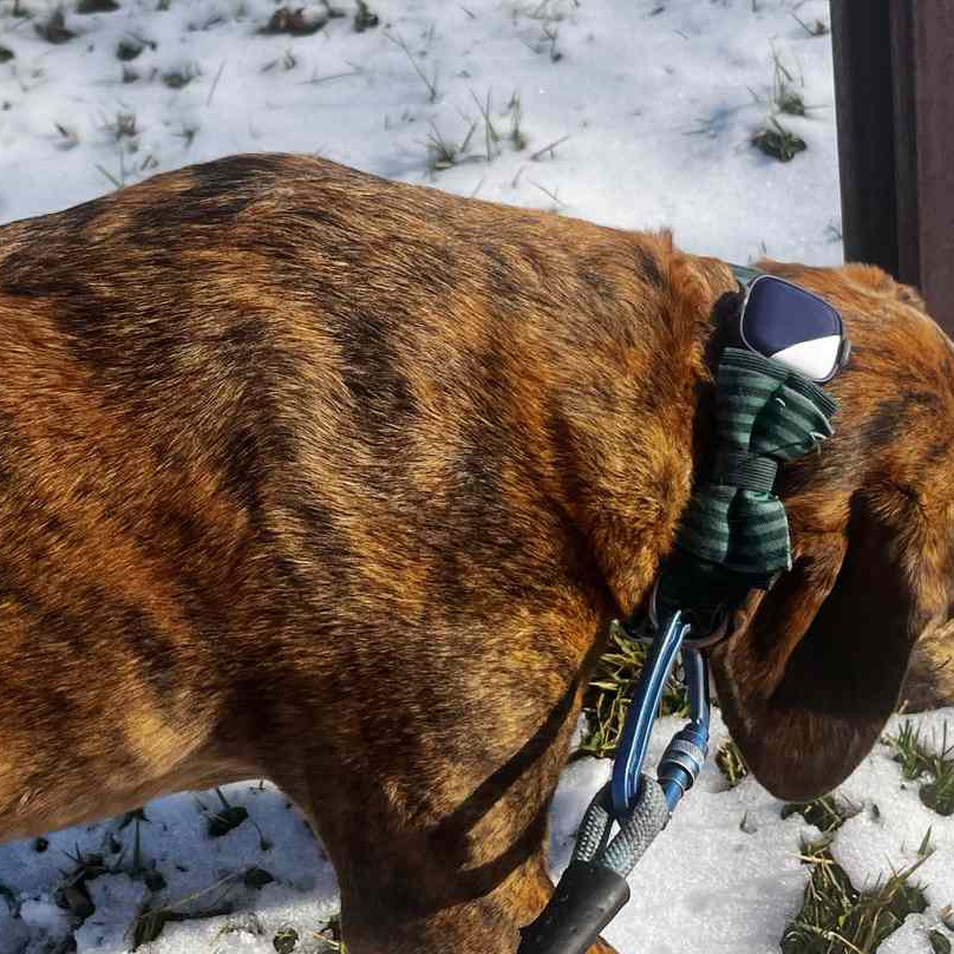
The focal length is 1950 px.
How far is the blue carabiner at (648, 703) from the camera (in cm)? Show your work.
Endpoints: (675, 610), (617, 824)
Physical span ≈ 9.4 cm
Apparent span = √((675 − 617)² + (824 − 610)²) = 222 px
Depth = focal length × physical span / apparent span = 1950 × 9.4 / 222 = 82.6 cm
